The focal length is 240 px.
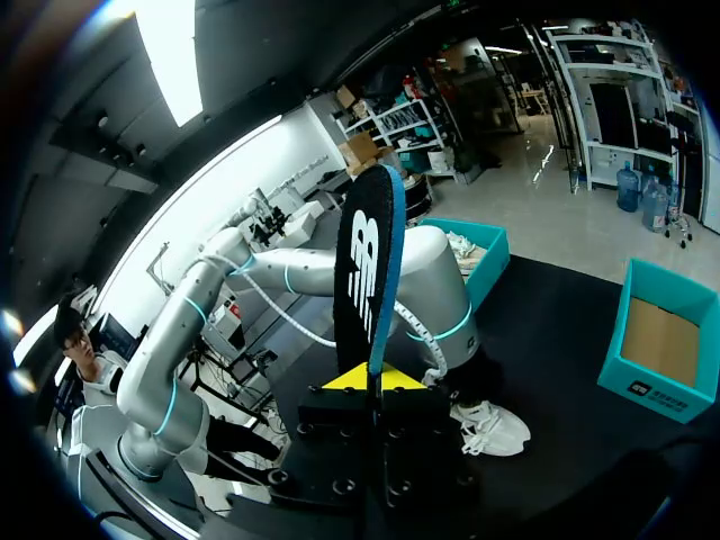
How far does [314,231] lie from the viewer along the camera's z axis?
6.859 feet

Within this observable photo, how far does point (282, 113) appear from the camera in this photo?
364.0cm

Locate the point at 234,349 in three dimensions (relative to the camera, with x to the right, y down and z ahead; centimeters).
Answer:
(-130.4, 66.7, 183.3)

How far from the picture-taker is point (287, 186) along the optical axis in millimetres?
3557

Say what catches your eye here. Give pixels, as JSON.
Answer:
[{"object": "insole", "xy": [366, 270]}]

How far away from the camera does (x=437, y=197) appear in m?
3.186

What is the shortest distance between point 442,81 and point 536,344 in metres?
3.415

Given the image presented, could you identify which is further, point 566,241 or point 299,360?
point 566,241

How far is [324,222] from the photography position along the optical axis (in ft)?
6.974

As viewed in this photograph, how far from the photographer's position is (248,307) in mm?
1610

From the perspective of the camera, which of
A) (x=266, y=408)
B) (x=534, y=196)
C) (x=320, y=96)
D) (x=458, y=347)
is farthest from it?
(x=320, y=96)

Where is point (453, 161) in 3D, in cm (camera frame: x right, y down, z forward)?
(112.2, -166.2, 297.8)

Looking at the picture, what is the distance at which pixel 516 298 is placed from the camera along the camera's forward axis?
62.1cm

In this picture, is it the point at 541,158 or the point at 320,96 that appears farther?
the point at 320,96

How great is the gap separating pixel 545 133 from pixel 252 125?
588.3cm

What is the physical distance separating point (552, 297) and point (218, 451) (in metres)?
1.609

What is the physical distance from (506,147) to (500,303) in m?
4.253

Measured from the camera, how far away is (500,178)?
9.063 feet
